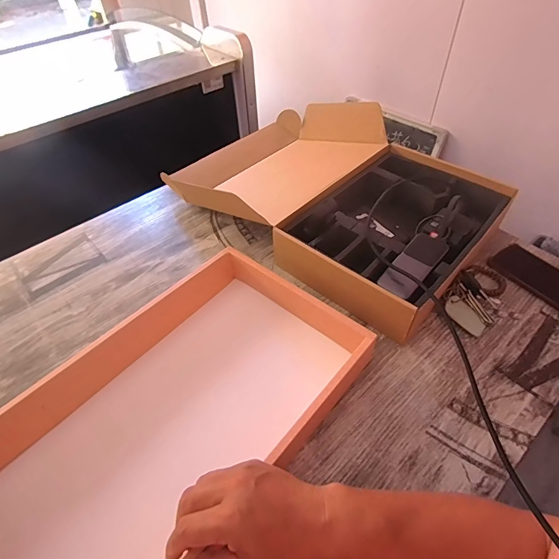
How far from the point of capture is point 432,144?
1.342 m

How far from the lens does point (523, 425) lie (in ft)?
1.512

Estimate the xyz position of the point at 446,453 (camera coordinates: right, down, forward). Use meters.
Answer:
(0.199, 0.207, 0.443)

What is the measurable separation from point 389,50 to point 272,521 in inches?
58.32

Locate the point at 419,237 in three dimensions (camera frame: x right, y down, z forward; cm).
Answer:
(22.1, -6.6, 58.7)

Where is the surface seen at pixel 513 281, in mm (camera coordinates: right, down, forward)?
(388, 4, 618)

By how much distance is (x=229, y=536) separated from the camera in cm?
29.6

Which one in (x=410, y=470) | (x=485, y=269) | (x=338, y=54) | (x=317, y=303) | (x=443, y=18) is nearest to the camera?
(x=410, y=470)

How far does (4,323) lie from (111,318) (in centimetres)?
17.5

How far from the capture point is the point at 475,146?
1.331m

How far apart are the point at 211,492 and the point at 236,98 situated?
1.244 metres

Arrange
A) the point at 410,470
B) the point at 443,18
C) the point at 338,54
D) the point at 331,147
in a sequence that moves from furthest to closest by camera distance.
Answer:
the point at 338,54
the point at 443,18
the point at 331,147
the point at 410,470

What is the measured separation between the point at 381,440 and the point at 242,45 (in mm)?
1182

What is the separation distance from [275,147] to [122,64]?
1465 mm

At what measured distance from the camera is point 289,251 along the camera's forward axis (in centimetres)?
59.6

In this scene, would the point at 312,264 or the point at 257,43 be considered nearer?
the point at 312,264

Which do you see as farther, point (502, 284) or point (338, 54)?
point (338, 54)

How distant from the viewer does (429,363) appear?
20.59 inches

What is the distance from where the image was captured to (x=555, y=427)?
113.1 centimetres

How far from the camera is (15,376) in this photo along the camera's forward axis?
53.7 cm

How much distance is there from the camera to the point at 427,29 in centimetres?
119.9

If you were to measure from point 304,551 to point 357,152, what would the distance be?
699 millimetres

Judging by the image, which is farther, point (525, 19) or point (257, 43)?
point (257, 43)
